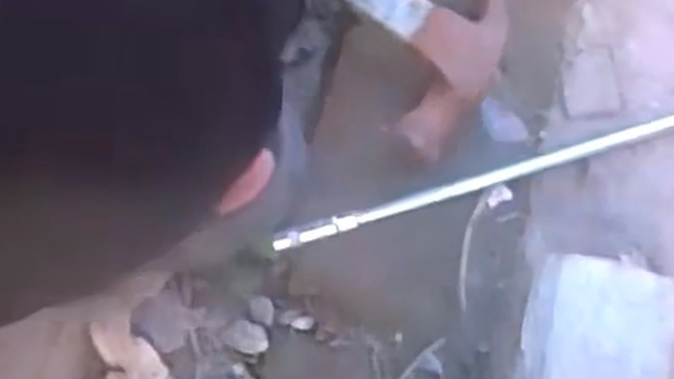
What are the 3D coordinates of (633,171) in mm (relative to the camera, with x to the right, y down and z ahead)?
(166, -11, 525)

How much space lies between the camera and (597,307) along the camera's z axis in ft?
1.508

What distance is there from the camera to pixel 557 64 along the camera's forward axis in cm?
55.3

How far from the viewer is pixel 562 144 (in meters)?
0.536

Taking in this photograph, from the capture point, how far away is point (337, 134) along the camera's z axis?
57.4 centimetres

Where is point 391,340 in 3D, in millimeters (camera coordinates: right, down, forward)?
(31, 84, 530)

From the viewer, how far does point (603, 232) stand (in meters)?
0.519

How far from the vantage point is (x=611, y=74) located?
21.36 inches

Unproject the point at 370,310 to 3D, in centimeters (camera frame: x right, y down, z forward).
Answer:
(1.9, 6.8, 54.0)

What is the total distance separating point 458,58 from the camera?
0.537m

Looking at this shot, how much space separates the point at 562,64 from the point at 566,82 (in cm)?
1.1

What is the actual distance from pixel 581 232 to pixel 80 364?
29.0 centimetres

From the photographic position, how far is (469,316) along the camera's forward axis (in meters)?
0.522

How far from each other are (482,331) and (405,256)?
0.203ft

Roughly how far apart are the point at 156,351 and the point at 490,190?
206 millimetres

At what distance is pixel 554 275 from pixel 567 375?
0.051 metres

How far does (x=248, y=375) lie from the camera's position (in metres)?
0.550

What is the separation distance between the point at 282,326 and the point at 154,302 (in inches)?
2.90

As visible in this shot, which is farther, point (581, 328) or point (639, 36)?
point (639, 36)
